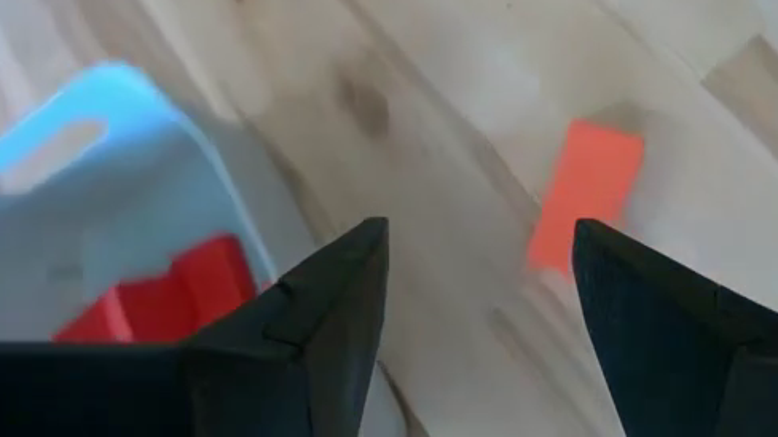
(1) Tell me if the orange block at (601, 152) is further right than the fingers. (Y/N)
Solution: Y
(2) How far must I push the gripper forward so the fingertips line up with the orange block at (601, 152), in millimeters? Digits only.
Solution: 97
